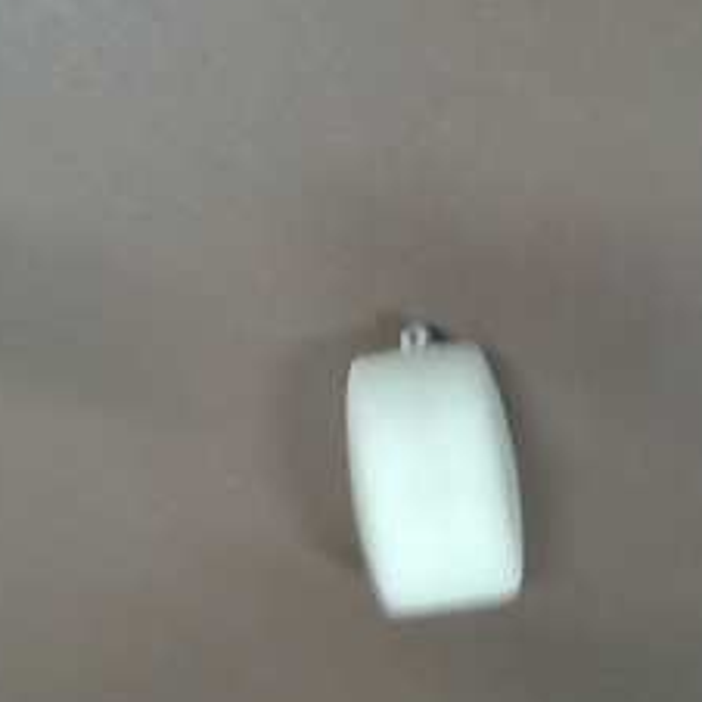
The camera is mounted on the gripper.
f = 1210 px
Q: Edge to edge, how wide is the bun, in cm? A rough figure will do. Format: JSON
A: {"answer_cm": 4}
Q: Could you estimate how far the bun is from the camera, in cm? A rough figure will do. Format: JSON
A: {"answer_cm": 27}
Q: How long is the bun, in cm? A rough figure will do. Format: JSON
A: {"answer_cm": 7}
